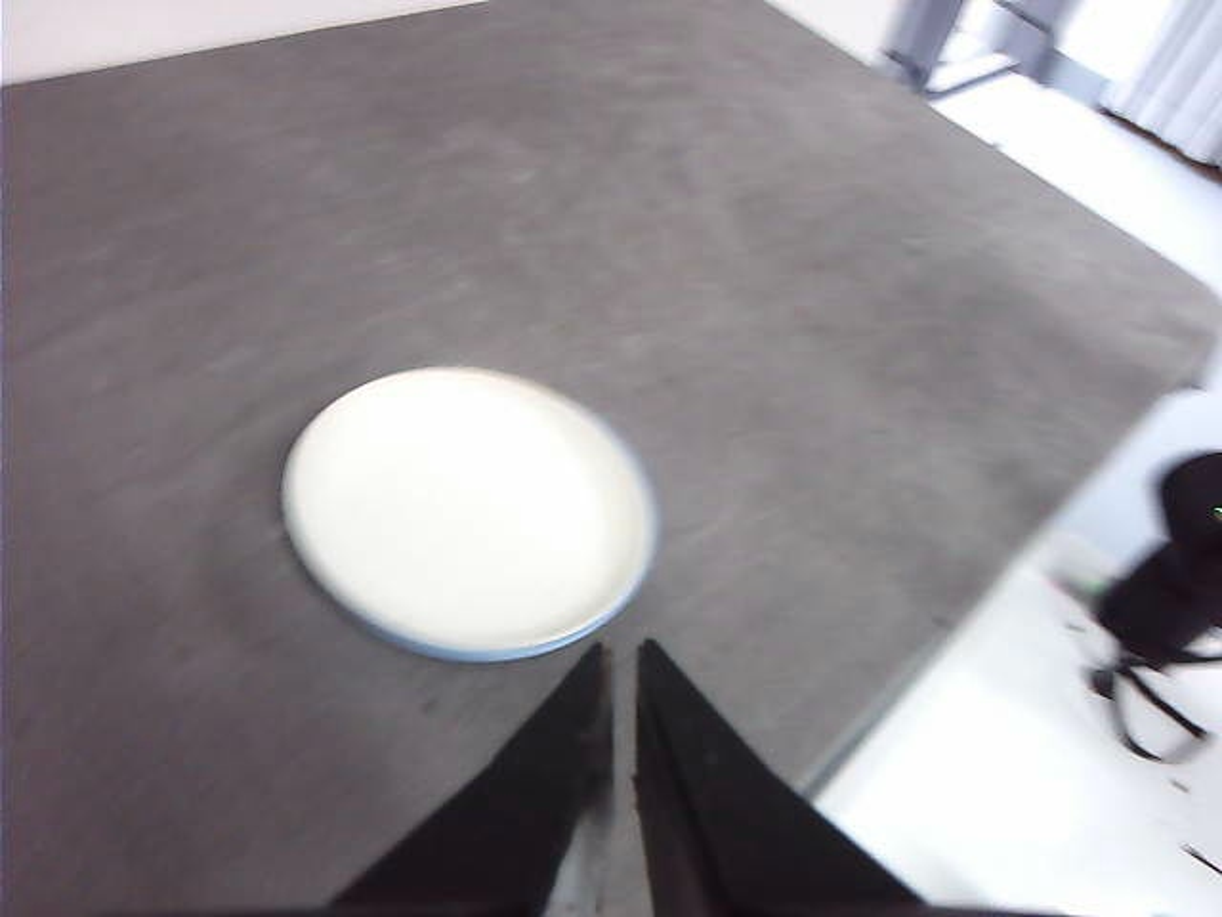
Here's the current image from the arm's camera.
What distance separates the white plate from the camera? about 518 millimetres
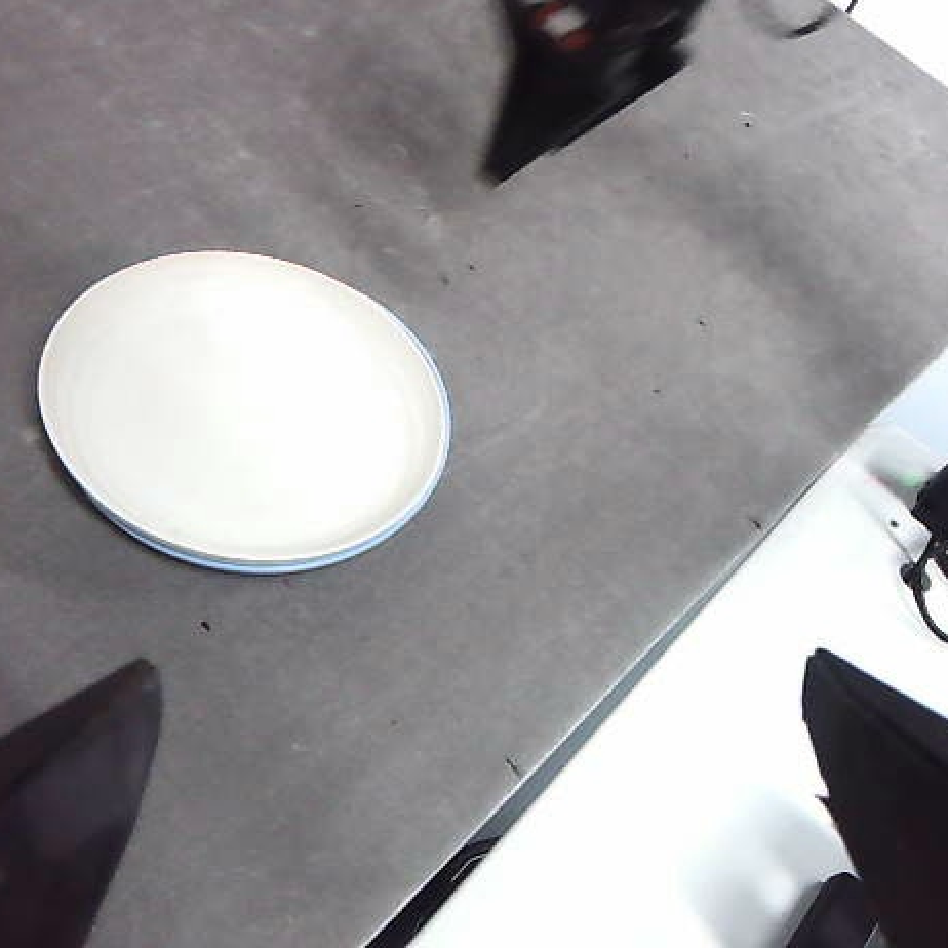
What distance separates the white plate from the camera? about 503 millimetres
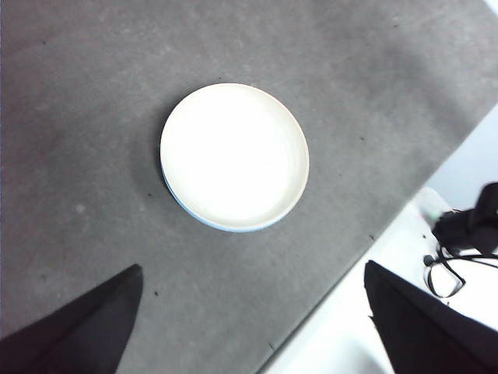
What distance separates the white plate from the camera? about 493 millimetres
